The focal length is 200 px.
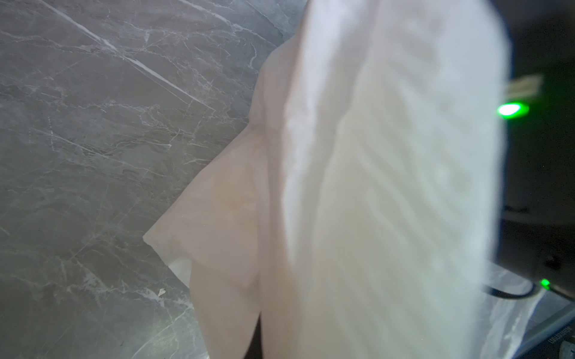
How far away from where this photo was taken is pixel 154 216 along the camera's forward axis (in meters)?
0.227

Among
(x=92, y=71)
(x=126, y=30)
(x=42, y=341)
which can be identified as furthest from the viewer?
(x=126, y=30)

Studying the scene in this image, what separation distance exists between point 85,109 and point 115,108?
0.032 m

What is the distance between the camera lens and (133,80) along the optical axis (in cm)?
25.9

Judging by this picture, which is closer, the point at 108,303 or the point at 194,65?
the point at 108,303

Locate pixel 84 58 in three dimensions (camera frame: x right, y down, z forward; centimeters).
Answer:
(-25.1, -13.9, 25.5)

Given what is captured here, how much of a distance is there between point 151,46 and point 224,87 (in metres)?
0.112

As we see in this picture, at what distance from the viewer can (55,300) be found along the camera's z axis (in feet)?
0.644

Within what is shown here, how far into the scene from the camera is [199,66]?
0.915 feet

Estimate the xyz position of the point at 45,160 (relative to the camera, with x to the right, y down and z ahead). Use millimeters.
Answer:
(-260, -16, 222)

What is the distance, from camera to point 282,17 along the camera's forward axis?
32.3 cm

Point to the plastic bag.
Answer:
(373, 186)

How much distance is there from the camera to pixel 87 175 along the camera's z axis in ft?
0.741

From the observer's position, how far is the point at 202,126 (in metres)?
0.260

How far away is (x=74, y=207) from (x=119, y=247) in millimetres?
64

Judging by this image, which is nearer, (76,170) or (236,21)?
(76,170)

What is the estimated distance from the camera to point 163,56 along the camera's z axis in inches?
10.78
